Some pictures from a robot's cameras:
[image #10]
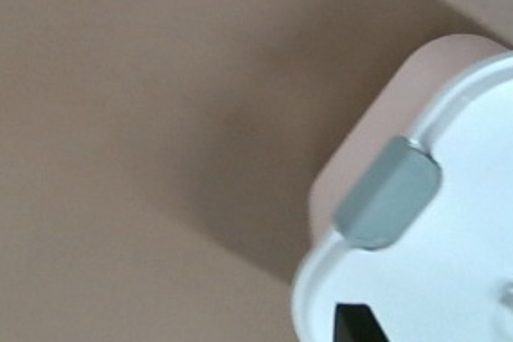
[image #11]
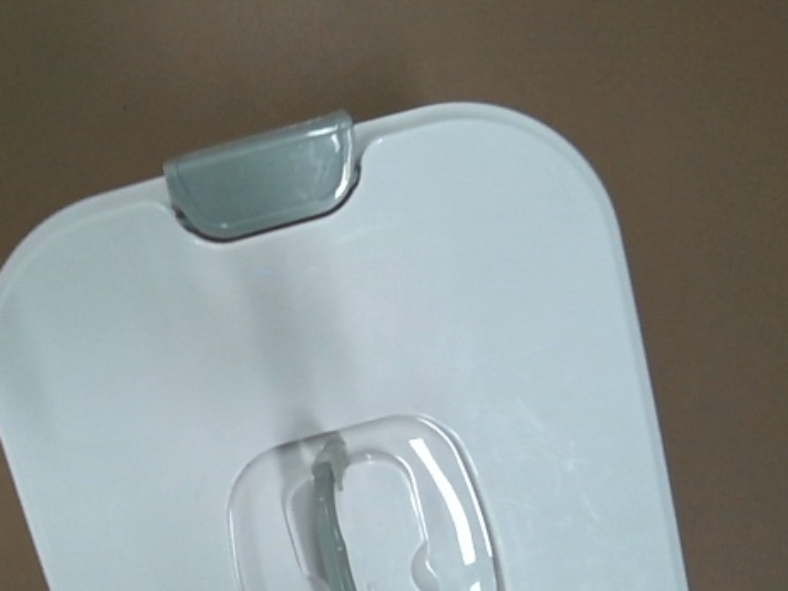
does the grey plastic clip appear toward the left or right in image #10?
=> right
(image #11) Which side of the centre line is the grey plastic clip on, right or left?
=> left
